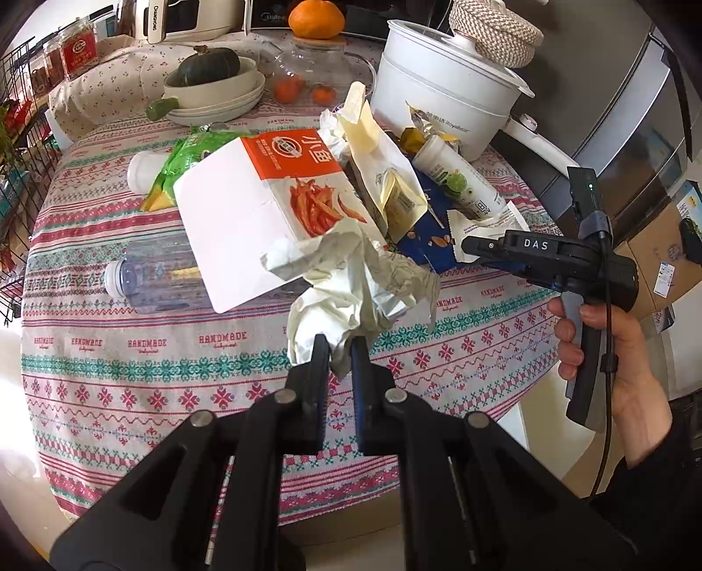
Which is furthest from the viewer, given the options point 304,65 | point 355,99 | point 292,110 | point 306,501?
point 292,110

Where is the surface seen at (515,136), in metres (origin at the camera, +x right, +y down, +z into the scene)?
(0.300, -0.239, 0.342)

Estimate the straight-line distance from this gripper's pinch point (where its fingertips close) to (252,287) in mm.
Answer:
65

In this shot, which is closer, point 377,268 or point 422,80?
point 377,268

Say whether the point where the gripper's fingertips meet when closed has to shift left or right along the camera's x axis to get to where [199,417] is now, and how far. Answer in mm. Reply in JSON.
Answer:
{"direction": "left", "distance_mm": 41}

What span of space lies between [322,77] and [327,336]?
41.0 cm

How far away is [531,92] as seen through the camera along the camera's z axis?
23.2 centimetres

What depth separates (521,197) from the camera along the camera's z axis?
0.370 metres

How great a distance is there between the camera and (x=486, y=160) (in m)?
0.407

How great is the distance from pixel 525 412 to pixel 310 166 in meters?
0.420

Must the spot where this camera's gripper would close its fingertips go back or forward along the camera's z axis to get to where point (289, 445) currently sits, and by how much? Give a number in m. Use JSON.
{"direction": "back", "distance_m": 0.066}

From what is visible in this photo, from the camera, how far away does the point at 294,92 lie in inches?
14.00

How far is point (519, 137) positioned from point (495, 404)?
0.413 metres

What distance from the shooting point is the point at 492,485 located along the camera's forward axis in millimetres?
40

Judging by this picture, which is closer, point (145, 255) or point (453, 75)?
point (145, 255)

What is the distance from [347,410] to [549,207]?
58.3cm

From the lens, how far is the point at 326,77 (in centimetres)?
34.3

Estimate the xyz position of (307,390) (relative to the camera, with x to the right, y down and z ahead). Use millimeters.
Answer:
(-10, 37, 81)

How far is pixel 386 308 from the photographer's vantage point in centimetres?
11.9

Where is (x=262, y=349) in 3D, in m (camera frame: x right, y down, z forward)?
(-0.061, 0.057, 0.201)

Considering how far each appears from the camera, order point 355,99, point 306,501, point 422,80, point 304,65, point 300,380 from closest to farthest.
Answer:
1. point 300,380
2. point 306,501
3. point 355,99
4. point 422,80
5. point 304,65

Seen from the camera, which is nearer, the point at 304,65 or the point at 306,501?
the point at 306,501

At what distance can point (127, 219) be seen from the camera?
22.4 cm

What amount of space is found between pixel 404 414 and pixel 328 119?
322mm

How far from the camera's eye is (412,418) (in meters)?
0.067

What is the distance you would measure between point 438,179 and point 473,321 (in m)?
0.167

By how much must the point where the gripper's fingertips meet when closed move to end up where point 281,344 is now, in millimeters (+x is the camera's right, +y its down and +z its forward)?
(-46, 19, 76)
